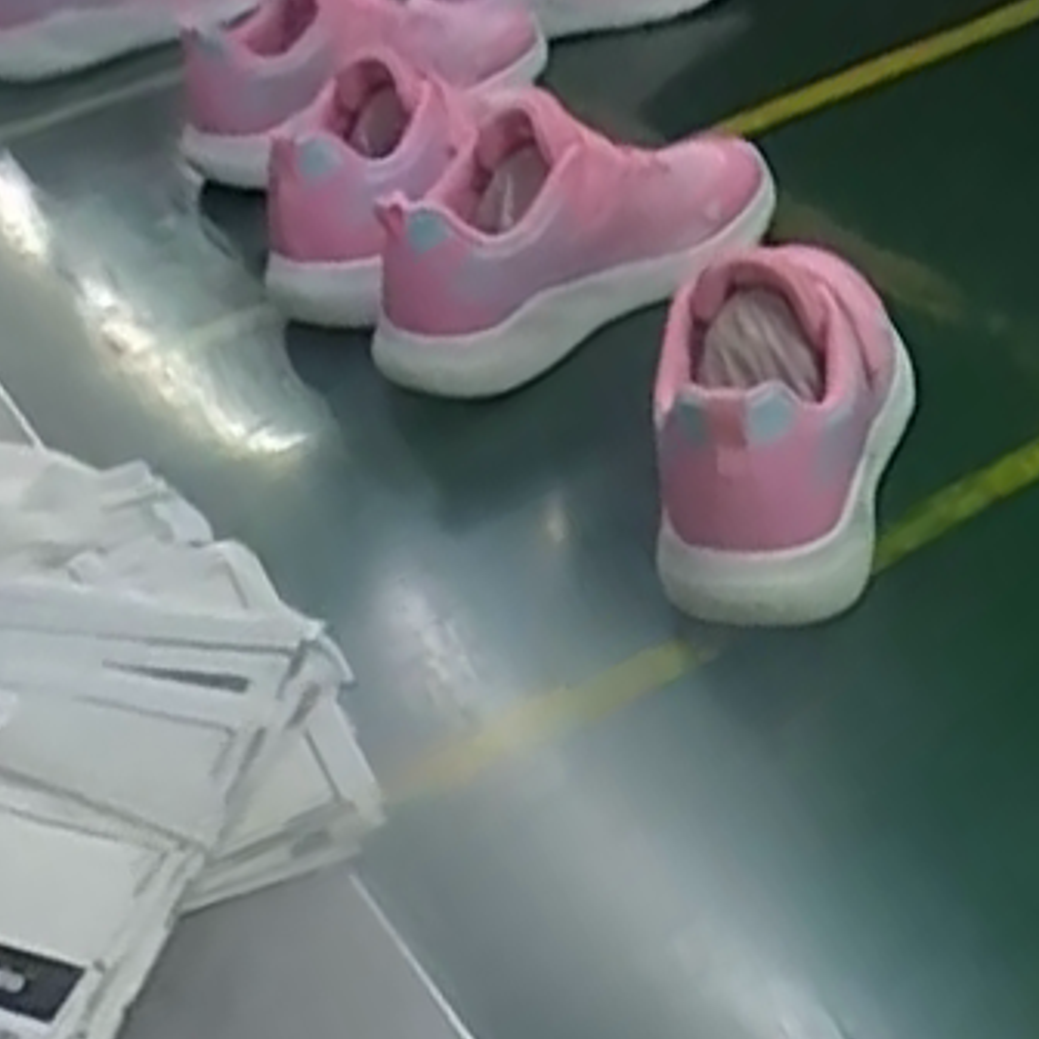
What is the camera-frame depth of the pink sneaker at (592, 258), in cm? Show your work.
Edges: (380, 371), (752, 144)
Actual size parallel to the image plane ~ 20.6 cm
Size in pixels = sqrt((752 - 380)**2 + (371 - 144)**2) = 436 px
Focal length ~ 1740 px
Depth = focal length * actual size / size in pixels = 1740 * 20.6 / 436 = 82.2 cm
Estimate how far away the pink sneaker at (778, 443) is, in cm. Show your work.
Edges: (790, 243), (787, 627)
Actual size parallel to the image plane ~ 14.8 cm
Size in pixels = sqrt((790 - 787)**2 + (627 - 243)**2) = 384 px
Depth = focal length * actual size / size in pixels = 1740 * 14.8 / 384 = 67.1 cm
